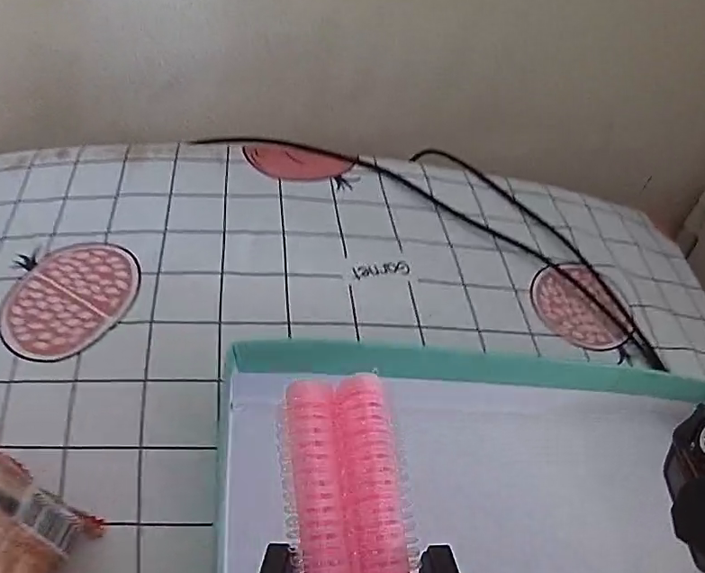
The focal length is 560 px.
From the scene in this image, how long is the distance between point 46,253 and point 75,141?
0.151 m

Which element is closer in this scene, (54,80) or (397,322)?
(397,322)

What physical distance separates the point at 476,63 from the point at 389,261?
183mm

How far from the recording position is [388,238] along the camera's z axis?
290 millimetres

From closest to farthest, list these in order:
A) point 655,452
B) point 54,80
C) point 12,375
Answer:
point 12,375 < point 655,452 < point 54,80

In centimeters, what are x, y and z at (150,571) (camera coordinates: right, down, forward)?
(-6.7, 9.0, 15.5)

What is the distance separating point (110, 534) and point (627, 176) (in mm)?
456

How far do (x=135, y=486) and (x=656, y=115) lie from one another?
0.447 m

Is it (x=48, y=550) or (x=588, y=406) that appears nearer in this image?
(x=48, y=550)

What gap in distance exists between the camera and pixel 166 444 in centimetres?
18.8

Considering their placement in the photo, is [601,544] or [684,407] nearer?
[601,544]

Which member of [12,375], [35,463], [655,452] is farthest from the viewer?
[655,452]

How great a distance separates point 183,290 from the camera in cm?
24.0

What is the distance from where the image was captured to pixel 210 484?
0.181m

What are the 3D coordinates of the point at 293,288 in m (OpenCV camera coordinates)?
(-0.027, 0.001, 0.253)

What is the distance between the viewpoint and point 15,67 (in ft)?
1.007

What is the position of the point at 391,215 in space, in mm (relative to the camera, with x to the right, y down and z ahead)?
(21, -39, 305)

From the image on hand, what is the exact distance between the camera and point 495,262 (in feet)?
0.974

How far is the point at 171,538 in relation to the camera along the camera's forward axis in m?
0.164

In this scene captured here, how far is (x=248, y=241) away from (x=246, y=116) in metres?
0.141

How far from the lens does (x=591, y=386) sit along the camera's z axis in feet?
0.732

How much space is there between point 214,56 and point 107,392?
0.237 m

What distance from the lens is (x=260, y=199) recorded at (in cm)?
29.3
